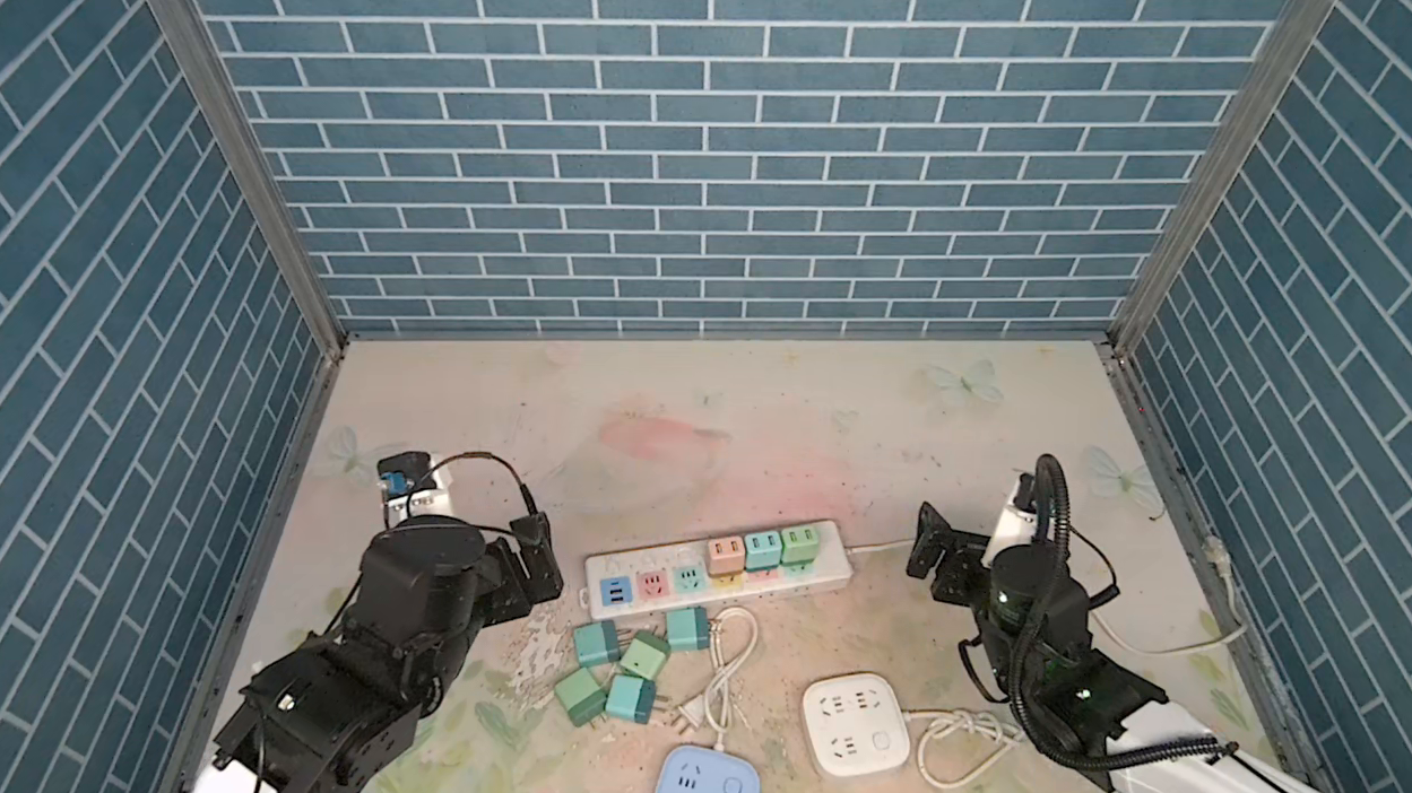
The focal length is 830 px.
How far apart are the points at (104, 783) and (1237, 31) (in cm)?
140.6
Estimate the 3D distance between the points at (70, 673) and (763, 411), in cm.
80.5
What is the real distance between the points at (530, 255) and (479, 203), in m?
0.103
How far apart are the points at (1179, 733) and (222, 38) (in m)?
1.124
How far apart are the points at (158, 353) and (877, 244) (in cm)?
87.2
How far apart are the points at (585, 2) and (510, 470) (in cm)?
56.3
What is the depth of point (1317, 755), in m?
0.901
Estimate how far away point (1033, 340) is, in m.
1.266
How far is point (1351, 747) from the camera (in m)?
0.856
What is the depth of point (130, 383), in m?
0.831
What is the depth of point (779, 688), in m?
0.899
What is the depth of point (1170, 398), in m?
1.176
